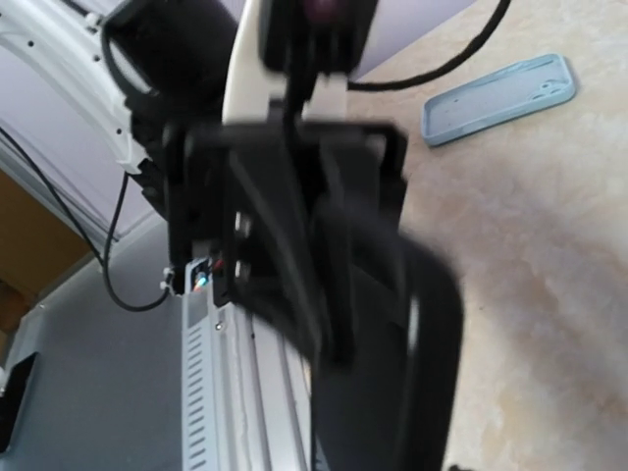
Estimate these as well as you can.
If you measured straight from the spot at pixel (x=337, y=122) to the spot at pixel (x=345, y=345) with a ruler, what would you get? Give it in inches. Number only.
4.1
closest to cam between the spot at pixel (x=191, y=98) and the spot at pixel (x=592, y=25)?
spot at pixel (x=191, y=98)
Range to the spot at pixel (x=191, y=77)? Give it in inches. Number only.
9.3
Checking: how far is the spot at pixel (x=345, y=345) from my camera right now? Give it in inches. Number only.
5.3
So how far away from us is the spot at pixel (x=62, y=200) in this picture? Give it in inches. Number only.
28.0
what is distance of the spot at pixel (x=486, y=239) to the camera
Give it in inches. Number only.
14.5
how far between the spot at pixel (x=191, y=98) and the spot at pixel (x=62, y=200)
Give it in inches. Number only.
22.2
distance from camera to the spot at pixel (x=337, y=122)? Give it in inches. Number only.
8.1
